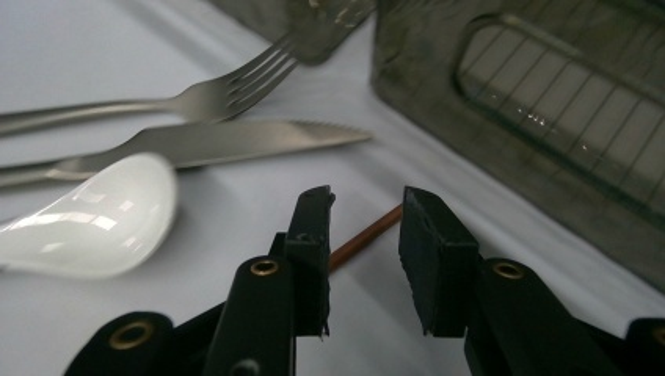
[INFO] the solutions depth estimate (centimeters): Solutions not visible.
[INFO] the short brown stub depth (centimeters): 12.6
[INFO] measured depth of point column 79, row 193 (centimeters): 12.7
